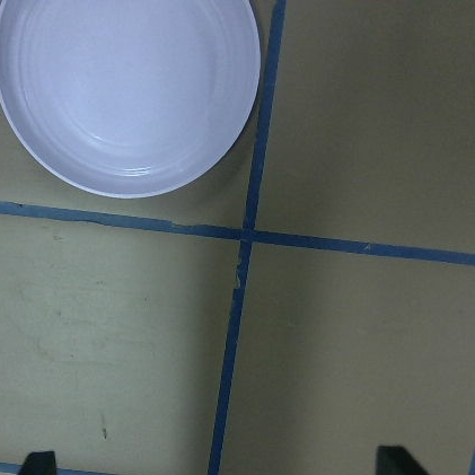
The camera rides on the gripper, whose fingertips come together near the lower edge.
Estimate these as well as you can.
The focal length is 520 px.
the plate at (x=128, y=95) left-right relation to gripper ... Left.
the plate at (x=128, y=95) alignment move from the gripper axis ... Left 50 mm / up 169 mm.
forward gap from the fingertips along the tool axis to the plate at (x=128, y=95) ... 276 mm.
